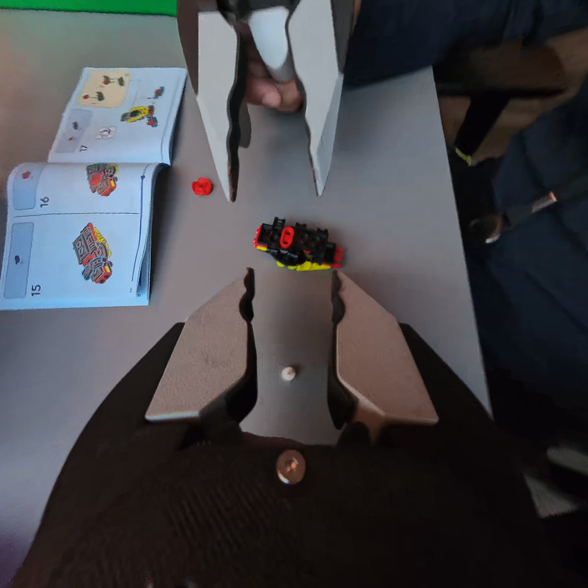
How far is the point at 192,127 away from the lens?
0.233 metres

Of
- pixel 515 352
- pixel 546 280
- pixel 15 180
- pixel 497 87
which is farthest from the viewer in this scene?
pixel 497 87

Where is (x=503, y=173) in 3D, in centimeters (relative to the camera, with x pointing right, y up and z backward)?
(20.7, 12.0, -24.4)

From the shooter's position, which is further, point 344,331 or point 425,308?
point 425,308

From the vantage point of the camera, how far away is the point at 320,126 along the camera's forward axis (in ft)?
0.482

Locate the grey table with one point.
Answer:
[382, 190]

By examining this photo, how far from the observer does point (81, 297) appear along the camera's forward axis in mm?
170

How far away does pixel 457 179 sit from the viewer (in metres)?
0.308

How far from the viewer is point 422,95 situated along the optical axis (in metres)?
0.256

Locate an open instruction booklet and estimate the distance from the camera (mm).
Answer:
[86,222], 177 mm

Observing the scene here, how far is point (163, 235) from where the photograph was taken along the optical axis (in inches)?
7.62

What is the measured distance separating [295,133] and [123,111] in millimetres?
164

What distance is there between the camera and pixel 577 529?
178 mm

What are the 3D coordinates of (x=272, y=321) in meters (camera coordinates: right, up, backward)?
(-0.015, -0.019, -0.173)

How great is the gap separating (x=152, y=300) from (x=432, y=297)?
0.203 metres

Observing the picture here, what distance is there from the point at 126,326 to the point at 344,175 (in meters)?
0.210

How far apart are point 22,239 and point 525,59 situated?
0.618m

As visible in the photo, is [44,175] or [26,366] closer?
[26,366]

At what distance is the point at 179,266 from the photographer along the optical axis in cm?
18.5
